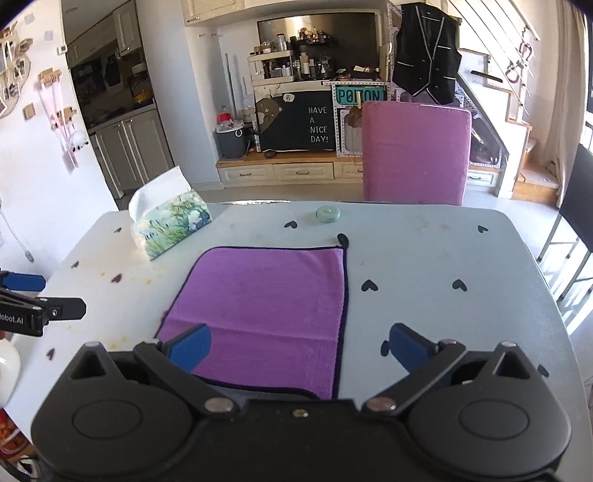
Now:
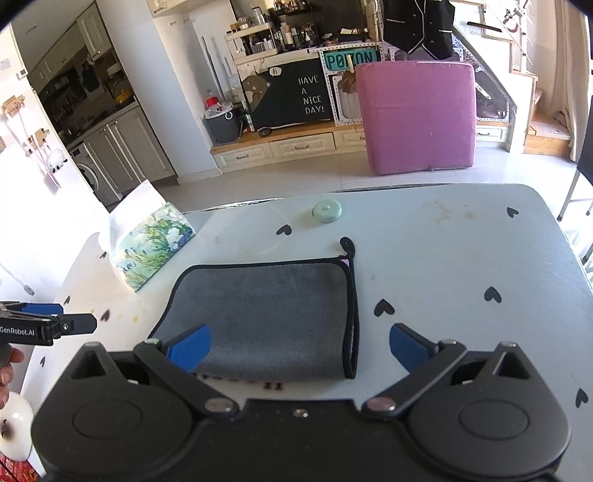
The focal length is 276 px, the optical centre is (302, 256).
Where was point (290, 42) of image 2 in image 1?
[306, 71]
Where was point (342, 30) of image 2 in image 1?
[355, 67]
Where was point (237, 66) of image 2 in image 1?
[254, 87]
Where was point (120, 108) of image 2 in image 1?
[137, 107]
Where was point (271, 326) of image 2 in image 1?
[277, 290]
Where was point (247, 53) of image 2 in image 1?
[266, 76]
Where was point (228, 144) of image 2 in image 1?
[233, 160]
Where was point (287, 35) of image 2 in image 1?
[305, 65]
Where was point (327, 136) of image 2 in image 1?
[328, 165]
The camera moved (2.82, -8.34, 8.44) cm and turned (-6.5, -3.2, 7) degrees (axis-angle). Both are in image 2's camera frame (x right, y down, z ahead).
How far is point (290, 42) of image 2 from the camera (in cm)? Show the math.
Same point in image 1: (306, 71)
Lens distortion: too large to triangulate
Estimated depth ≈ 141.9 cm
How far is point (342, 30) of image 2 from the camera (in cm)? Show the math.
Same point in image 1: (355, 67)
Lens distortion: too large to triangulate
Estimated depth ≈ 146.3 cm
